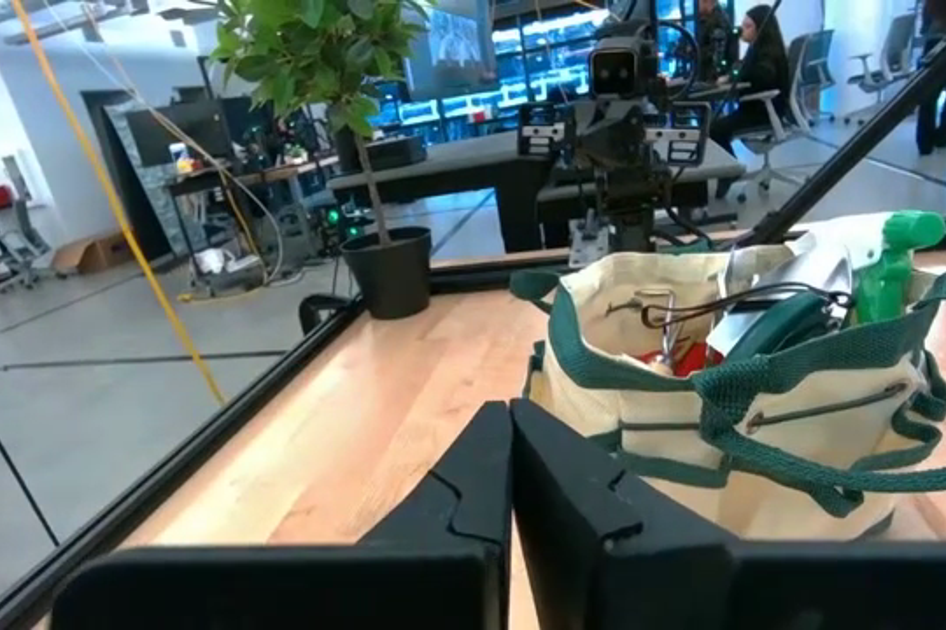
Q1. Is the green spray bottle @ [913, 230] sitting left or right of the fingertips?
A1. Right

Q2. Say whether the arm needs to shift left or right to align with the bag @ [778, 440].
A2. Right

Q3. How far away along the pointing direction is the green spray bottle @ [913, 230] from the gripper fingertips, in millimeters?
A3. Approx. 119 mm

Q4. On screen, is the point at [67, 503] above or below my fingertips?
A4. Below

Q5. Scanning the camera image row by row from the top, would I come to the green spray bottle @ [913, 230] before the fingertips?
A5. Yes

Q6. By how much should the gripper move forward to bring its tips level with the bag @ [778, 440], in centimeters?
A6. Approx. 8.8 cm

